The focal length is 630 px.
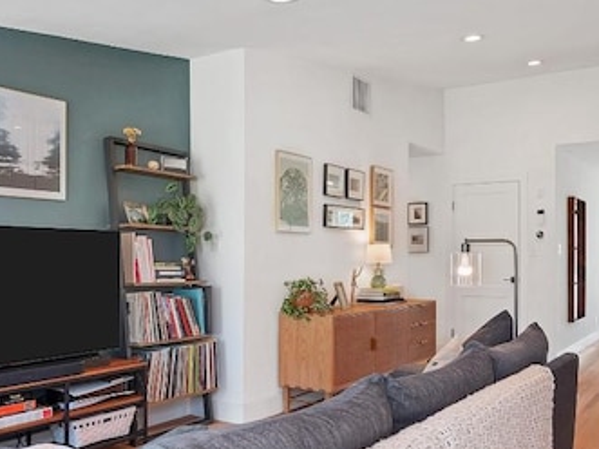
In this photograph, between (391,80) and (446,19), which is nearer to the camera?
(446,19)

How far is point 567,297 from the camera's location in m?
6.05

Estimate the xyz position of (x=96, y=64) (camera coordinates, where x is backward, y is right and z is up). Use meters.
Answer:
(-4.45, -1.29, 1.04)

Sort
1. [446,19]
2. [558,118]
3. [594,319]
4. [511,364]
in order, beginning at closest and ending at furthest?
[511,364]
[446,19]
[558,118]
[594,319]

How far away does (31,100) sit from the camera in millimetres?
4071

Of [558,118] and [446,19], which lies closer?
[446,19]

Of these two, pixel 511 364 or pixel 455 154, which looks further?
pixel 455 154

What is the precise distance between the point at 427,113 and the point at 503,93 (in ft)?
2.44

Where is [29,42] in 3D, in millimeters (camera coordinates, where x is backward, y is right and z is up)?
(-4146, -1581, 1081)

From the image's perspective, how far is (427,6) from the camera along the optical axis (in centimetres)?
383

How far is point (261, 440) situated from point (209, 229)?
350 cm

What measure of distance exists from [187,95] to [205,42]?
0.52m

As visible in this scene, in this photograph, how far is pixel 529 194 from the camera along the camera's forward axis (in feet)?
18.7

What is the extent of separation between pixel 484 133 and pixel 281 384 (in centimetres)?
312

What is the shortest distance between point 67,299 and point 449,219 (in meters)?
3.74

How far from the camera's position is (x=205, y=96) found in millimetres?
4823

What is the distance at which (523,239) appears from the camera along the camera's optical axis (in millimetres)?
5736

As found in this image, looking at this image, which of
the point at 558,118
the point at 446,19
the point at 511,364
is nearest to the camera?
the point at 511,364

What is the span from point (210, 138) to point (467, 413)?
3.39 m

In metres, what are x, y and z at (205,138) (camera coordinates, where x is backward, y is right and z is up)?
(-4.78, -0.66, 0.62)

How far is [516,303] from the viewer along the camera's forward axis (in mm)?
5759

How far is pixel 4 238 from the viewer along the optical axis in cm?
360

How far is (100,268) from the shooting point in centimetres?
393
